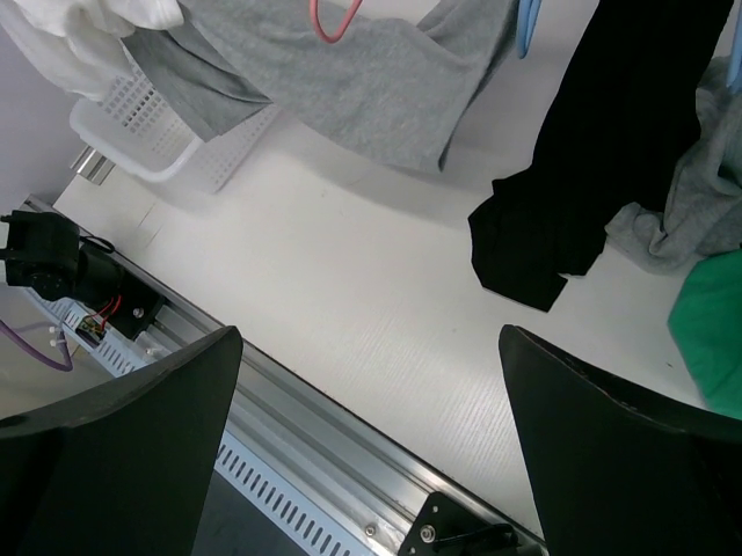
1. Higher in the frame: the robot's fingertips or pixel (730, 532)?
The robot's fingertips
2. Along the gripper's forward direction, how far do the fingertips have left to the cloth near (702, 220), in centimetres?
19.3cm
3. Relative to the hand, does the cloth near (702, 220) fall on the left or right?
Right
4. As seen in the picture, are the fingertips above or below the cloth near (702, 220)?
Below
